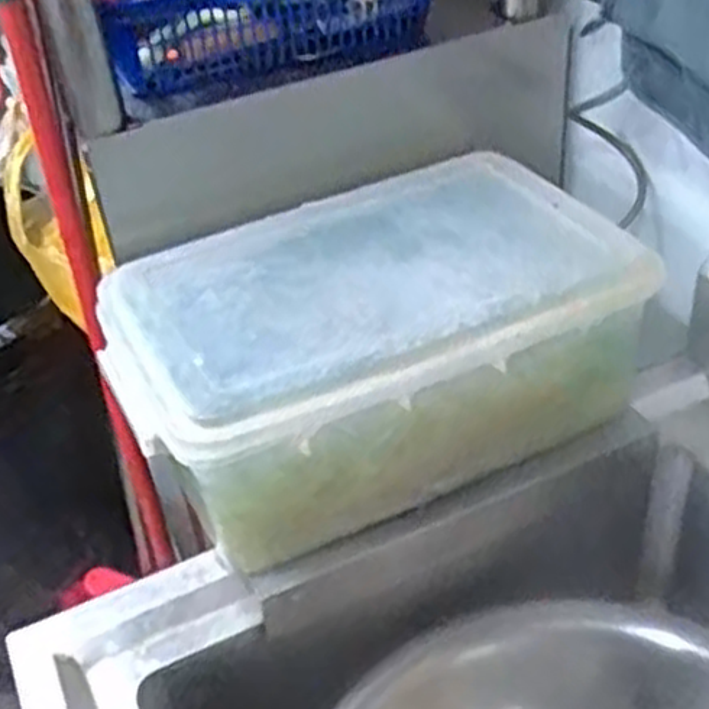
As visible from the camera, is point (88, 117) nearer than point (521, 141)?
Yes

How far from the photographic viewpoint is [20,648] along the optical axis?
0.811 meters

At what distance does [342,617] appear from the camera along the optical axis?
846mm

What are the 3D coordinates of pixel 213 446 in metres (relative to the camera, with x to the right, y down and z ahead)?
(-0.101, 0.066, 0.743)

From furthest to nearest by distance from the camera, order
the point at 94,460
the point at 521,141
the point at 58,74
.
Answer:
the point at 94,460 > the point at 521,141 > the point at 58,74

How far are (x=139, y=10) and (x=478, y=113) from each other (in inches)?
15.40

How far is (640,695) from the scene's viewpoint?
0.875 metres

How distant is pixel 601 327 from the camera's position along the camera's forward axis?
845mm

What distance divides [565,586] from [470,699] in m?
0.141

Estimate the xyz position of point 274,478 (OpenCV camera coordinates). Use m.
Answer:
(-0.060, 0.093, 0.781)

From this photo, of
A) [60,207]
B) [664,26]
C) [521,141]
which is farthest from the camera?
[521,141]

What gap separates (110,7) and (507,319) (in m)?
0.444

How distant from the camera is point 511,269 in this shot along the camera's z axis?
33.64 inches

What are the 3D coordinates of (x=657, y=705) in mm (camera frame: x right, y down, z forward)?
(253, 292, 872)

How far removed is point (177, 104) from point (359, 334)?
0.324 metres

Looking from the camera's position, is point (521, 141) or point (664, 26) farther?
point (521, 141)

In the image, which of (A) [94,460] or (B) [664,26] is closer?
(B) [664,26]

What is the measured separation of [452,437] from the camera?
32.59 inches

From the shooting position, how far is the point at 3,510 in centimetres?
146.7

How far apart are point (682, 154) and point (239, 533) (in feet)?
1.802

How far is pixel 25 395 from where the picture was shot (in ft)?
4.250

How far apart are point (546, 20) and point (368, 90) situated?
20.7cm

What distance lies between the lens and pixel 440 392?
794mm
